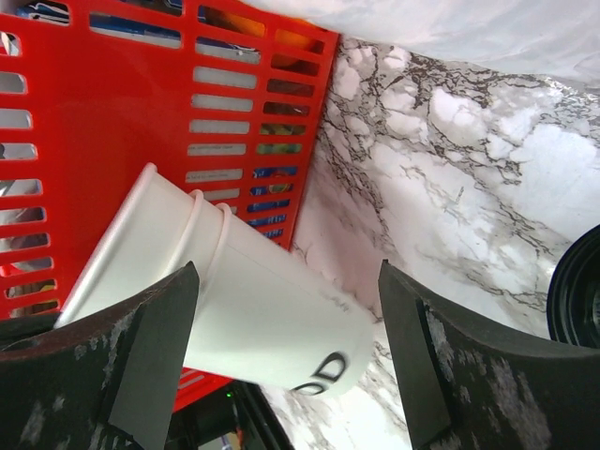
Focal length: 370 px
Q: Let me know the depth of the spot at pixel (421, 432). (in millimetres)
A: 100 mm
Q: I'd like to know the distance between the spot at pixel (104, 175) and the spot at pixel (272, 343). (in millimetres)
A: 127 mm
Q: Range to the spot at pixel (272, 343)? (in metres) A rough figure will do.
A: 0.18 m
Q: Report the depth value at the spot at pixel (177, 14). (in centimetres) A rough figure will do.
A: 18 cm
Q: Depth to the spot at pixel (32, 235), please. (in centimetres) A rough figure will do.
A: 20 cm
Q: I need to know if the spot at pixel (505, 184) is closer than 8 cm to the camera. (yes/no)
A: no
